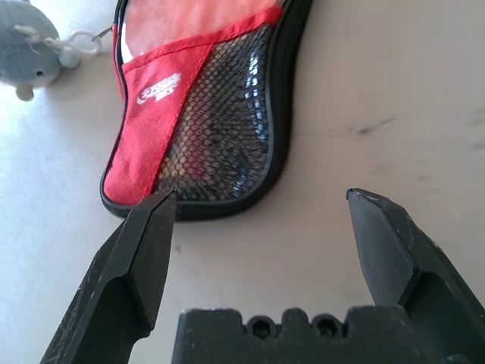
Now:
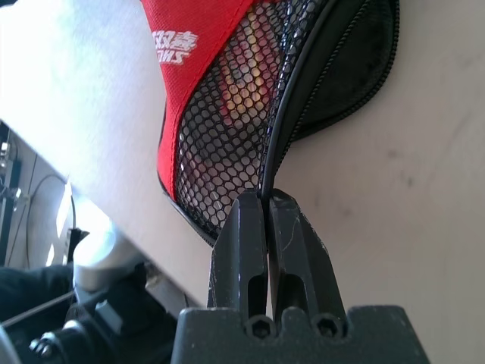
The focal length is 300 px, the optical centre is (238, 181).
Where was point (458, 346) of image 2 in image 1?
out of view
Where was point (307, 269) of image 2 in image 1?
on the gripper
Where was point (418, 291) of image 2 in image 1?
out of view
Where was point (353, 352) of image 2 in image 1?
on the gripper
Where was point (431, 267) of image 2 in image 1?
out of view
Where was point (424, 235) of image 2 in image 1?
out of view
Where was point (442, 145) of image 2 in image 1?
out of view
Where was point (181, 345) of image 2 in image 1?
on the gripper
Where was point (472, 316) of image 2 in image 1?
out of view
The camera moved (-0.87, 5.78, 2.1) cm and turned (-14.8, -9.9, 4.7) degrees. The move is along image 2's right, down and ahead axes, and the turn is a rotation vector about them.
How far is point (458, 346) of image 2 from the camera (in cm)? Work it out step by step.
Match in image 1: out of view, so can't triangulate
Estimated depth ≈ 9.6 cm
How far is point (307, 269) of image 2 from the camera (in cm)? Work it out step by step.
Match in image 1: it moves with the camera, so can't triangulate
Estimated depth ≈ 8.1 cm
